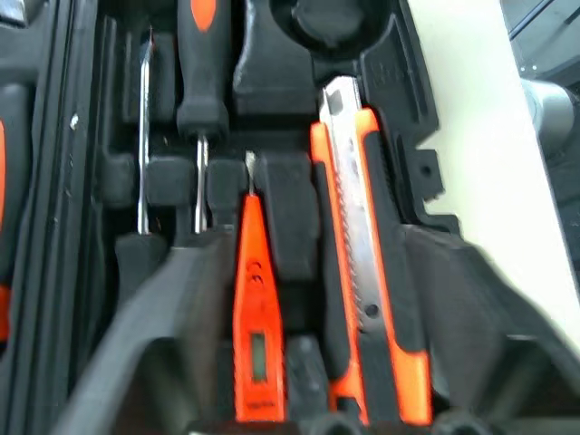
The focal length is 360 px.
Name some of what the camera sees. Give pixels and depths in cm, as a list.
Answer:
- black-and-orange utility knife (362,272): 13.6 cm
- slim orange tester screwdriver (253,299): 12.9 cm

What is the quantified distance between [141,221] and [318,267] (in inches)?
2.73

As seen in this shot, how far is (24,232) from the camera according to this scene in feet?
0.406

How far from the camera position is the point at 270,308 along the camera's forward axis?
0.130 m

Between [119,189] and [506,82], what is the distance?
0.200 meters

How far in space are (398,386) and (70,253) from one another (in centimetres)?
12.4

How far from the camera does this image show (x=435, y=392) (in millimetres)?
127

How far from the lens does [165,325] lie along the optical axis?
6.6 cm

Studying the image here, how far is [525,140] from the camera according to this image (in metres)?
0.183

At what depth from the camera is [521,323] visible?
6.6 centimetres

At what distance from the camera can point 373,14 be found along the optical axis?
0.170 metres

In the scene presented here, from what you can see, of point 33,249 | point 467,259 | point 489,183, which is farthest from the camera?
point 489,183

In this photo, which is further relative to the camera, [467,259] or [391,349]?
[391,349]

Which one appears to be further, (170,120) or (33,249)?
(170,120)

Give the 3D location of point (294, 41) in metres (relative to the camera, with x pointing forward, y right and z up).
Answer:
(0.159, 0.002, 0.080)

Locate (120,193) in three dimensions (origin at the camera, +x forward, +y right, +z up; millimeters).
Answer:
(136, -65, 10)

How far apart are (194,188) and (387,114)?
8.5 centimetres

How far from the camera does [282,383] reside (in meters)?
0.123
